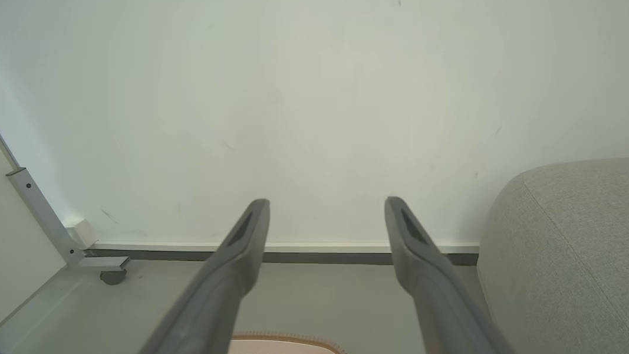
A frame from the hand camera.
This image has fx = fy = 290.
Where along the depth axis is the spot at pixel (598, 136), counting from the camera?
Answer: 18.8 inches
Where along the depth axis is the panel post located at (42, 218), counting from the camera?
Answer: 29.9 inches
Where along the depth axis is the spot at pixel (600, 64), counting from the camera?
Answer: 17.1 inches
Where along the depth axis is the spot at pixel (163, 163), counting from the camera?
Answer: 28.8 inches
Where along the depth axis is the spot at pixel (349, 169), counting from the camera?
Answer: 24.7 inches
